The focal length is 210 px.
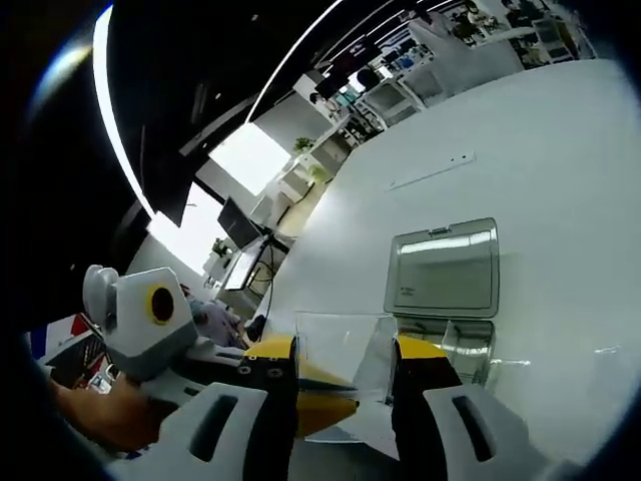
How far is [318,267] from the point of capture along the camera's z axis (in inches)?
24.28

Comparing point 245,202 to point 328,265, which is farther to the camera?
point 245,202

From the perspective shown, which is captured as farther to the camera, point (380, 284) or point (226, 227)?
point (226, 227)

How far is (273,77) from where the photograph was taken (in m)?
3.291

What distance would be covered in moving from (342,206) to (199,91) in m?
3.247

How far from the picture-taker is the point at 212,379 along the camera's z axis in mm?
91

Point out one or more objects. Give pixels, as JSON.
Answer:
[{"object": "clear divider", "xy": [341, 336]}, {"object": "wide white table", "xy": [561, 160]}, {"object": "clear guide fixture box", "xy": [463, 346]}]

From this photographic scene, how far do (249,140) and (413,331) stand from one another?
5030 mm

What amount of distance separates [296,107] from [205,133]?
2655 millimetres

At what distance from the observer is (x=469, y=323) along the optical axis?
0.191 m

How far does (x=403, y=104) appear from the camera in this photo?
1.633 metres

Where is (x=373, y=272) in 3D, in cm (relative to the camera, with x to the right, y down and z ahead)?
(7.3, 5.9, 43.1)

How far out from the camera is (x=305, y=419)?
78 mm

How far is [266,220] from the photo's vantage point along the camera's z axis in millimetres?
2291

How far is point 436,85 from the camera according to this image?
4.032 ft

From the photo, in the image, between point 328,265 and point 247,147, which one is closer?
point 328,265

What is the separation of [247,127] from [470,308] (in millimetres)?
5258

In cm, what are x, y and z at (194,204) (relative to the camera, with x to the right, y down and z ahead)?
(-252.6, -68.3, 305.9)
